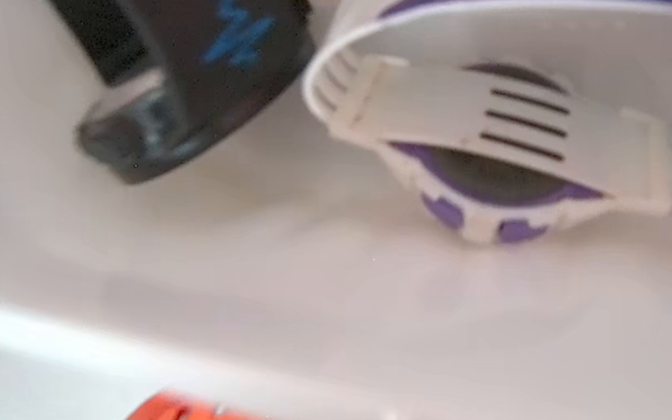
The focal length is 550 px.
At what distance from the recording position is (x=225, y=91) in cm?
8.7

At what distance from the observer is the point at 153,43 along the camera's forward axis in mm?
82

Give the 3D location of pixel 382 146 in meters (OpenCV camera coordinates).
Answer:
(0.008, -0.010, 0.090)

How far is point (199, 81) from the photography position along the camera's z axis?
85 mm

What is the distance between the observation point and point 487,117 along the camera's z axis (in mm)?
86

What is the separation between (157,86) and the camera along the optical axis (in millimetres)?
90

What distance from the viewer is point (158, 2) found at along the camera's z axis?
0.081 metres

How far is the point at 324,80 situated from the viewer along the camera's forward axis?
0.090 m

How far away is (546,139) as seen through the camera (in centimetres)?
8.3

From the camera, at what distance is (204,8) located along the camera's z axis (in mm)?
83
